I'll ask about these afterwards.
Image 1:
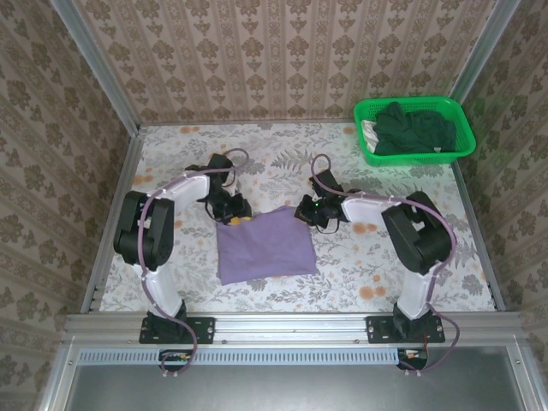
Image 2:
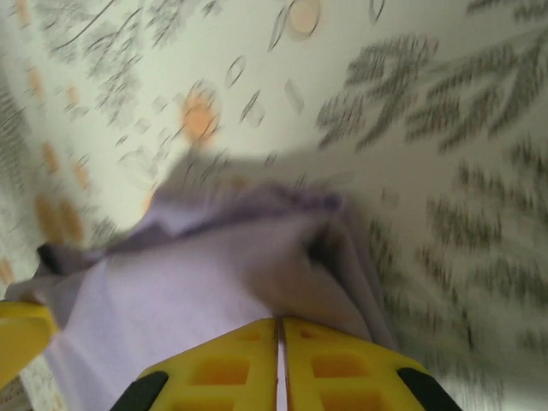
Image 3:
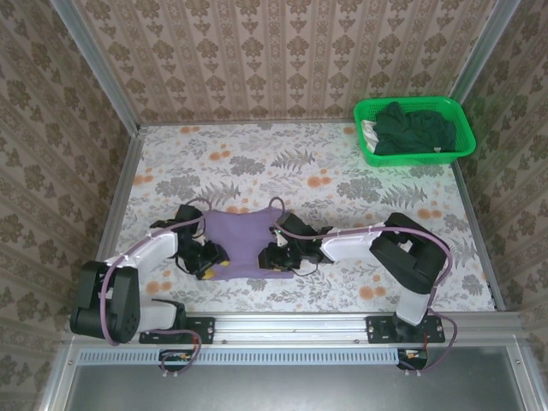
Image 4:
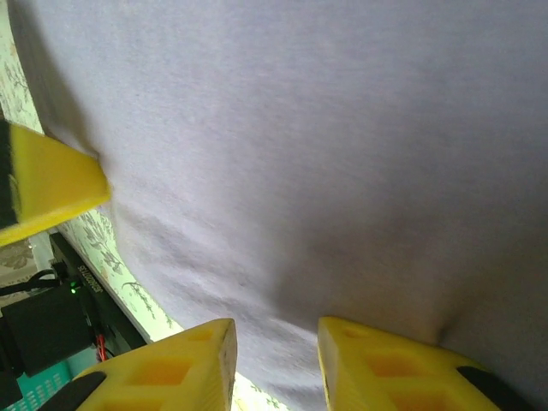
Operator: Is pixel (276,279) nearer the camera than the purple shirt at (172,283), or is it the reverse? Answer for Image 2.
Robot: pixel (276,279)
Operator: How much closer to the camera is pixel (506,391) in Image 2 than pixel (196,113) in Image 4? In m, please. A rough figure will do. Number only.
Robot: 0.04
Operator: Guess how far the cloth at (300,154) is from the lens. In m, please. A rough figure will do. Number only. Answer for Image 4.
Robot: 0.09
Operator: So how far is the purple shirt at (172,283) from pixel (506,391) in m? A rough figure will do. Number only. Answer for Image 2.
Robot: 0.11
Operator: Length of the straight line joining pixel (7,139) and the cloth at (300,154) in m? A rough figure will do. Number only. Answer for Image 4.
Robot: 0.10
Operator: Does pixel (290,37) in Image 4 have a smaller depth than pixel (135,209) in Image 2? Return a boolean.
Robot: True
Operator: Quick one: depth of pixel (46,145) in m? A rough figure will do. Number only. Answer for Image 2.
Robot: 0.19
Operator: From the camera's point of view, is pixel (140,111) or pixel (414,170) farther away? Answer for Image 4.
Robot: pixel (140,111)
